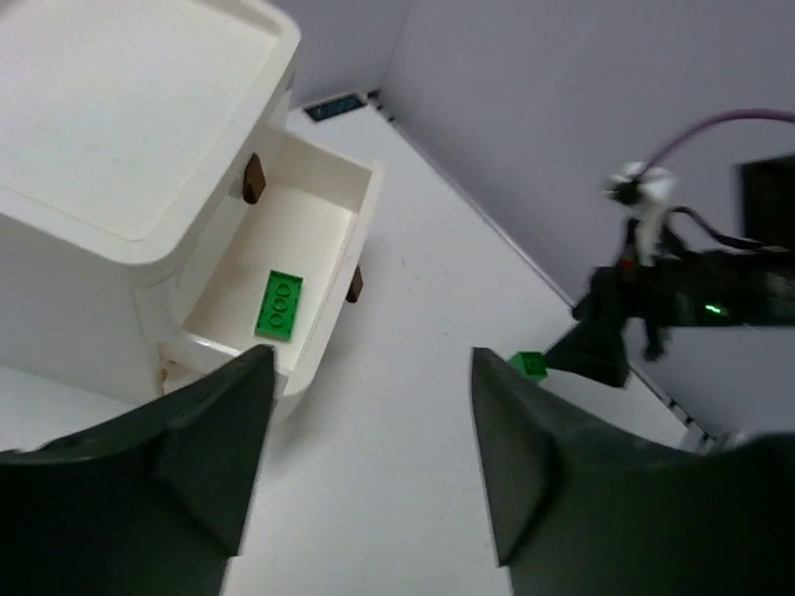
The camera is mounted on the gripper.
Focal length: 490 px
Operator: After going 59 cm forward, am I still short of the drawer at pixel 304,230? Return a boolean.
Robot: false
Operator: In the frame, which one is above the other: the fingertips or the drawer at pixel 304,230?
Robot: In the frame, the drawer at pixel 304,230 is above the fingertips.
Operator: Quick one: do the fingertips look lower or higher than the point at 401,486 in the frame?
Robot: The fingertips are higher in the frame.
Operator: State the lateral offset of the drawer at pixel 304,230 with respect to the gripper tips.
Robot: For the drawer at pixel 304,230: 8.4 cm to the left.
